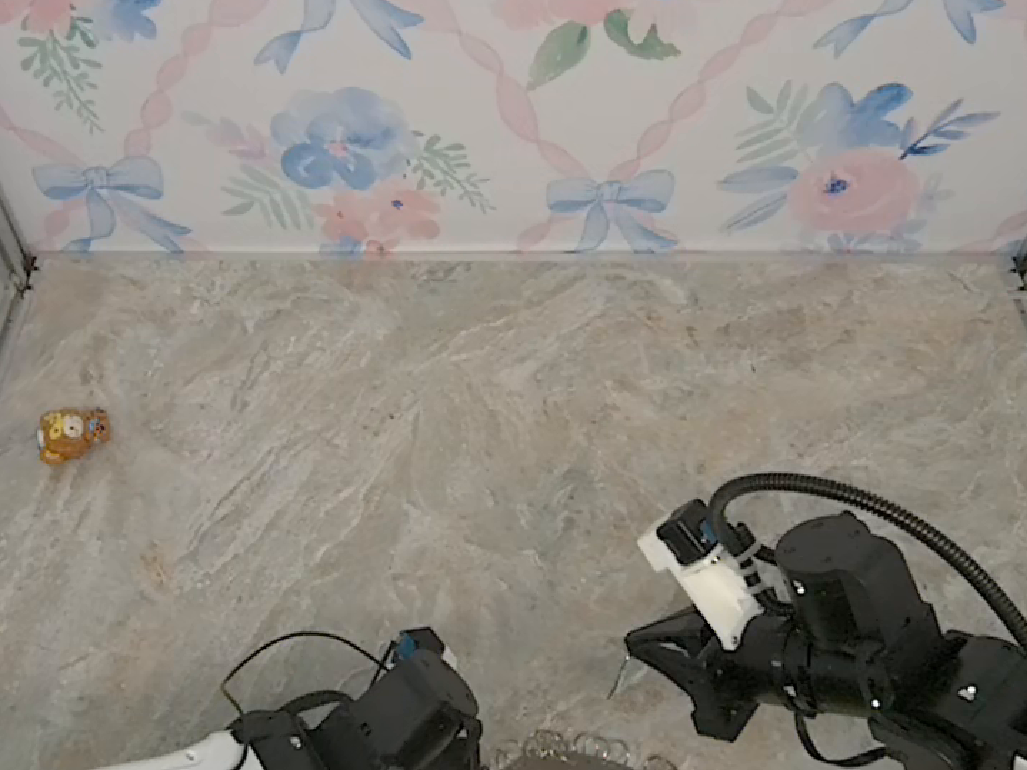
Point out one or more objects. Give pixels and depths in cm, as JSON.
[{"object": "small brown bear toy", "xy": [62, 435], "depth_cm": 103.7}]
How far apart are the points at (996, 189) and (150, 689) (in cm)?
102.8
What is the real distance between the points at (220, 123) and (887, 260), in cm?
77.5
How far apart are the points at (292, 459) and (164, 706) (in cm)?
26.6
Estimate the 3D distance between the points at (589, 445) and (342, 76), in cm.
45.0
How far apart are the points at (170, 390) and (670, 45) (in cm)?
62.2
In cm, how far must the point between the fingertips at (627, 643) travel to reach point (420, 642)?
15.6
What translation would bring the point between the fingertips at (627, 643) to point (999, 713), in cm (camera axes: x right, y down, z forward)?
16.3, -1.9, -21.9
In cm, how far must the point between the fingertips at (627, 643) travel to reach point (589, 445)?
32.1
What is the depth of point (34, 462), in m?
1.046
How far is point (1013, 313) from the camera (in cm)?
121.2
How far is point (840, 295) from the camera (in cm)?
121.4
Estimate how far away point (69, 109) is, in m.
1.111
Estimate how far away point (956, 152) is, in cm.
115.7
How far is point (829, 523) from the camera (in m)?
0.646
